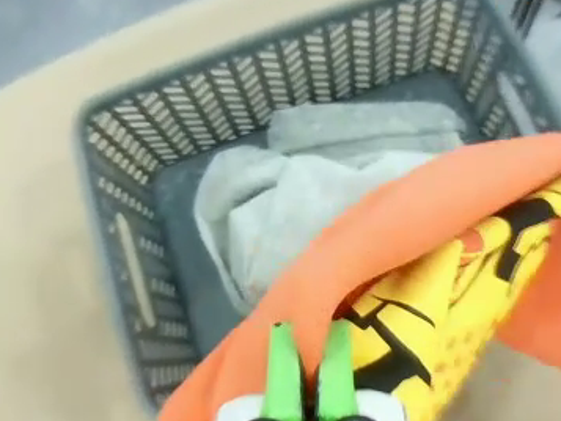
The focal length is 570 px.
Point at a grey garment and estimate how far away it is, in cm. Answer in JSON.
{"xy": [263, 201], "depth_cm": 36.9}
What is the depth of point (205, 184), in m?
0.422
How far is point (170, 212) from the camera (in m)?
0.465
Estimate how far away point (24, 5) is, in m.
1.597
